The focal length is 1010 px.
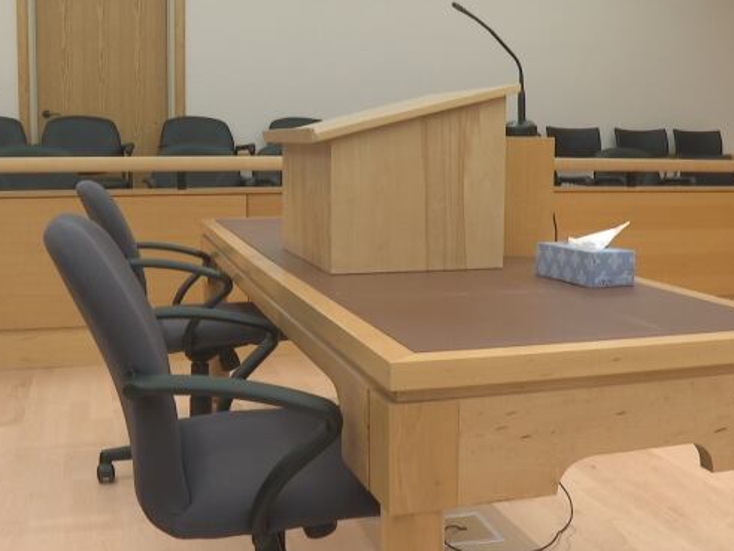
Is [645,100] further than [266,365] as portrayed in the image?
Yes

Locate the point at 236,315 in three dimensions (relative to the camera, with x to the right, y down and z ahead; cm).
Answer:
(-25, 8, 198)

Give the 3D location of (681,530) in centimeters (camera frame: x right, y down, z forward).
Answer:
(76, 62, 241)

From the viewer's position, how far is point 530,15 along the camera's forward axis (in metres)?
7.64

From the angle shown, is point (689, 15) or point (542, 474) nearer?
point (542, 474)

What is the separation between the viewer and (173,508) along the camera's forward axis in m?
1.43

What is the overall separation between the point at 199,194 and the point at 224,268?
1.60m

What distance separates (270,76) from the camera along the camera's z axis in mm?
6992

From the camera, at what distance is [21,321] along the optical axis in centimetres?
388

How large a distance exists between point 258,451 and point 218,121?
527 cm

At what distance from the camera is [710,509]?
100 inches

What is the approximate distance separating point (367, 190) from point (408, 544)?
75 cm

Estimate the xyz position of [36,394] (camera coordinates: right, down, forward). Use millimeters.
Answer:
(-1159, 419, 3614)

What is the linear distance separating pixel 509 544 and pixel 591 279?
849mm

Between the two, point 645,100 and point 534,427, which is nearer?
point 534,427

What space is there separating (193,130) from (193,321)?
14.2ft

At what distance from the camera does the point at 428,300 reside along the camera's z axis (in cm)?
159

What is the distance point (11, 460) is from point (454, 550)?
1.38 metres

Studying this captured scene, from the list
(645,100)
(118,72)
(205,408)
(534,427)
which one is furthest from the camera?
(645,100)

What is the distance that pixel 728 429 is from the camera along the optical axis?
137cm

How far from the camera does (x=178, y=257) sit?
3982mm

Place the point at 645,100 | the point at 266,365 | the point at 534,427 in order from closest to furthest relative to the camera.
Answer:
the point at 534,427 → the point at 266,365 → the point at 645,100

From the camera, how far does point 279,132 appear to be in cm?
210
